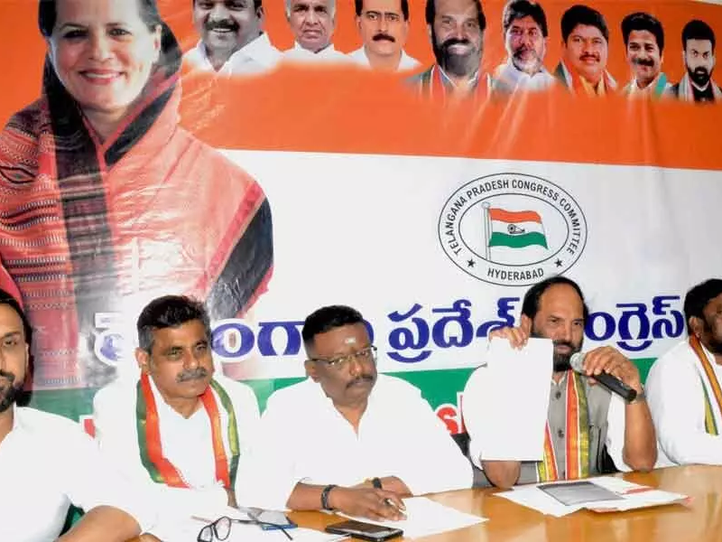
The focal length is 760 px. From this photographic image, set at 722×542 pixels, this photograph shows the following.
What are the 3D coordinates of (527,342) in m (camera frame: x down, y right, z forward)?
(0.26, 0.60, 2.74)

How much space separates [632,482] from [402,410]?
92 cm

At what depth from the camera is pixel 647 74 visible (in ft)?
13.7

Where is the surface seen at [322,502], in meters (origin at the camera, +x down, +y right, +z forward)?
(0.75, -0.12, 2.46)

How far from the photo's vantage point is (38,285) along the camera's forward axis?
10.8ft

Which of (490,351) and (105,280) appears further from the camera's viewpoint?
(105,280)

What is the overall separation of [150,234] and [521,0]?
7.31 feet

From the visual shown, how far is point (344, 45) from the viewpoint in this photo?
144 inches

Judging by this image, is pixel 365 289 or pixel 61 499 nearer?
pixel 61 499

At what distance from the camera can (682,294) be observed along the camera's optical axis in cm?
422

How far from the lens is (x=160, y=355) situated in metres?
3.01

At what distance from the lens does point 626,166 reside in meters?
4.10

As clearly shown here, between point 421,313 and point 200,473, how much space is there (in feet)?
4.33

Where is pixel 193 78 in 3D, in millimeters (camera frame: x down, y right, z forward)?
(-872, -757, 3472)

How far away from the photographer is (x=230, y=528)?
215 centimetres

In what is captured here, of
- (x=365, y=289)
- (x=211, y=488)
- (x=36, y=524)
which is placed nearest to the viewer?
(x=36, y=524)

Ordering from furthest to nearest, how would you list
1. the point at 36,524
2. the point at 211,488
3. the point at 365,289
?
1. the point at 365,289
2. the point at 211,488
3. the point at 36,524

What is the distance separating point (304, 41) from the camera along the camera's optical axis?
360 centimetres

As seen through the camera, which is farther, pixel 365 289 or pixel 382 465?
pixel 365 289

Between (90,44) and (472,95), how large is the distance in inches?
71.1

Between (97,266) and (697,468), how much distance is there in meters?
2.61

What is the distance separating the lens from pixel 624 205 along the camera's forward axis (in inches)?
161

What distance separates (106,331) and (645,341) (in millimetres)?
2820
